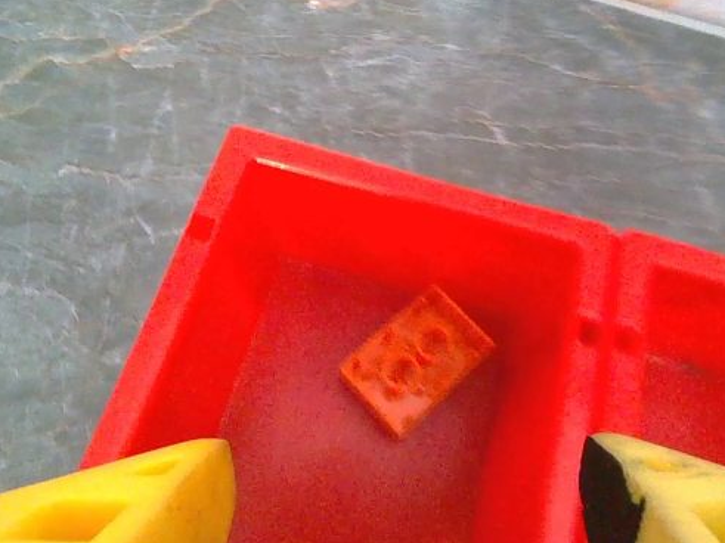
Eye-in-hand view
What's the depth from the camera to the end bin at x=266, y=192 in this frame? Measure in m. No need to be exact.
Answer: 0.18
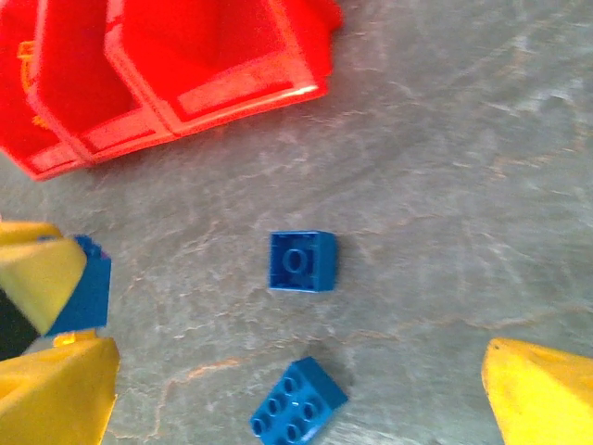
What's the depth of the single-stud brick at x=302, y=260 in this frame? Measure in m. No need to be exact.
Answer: 0.19
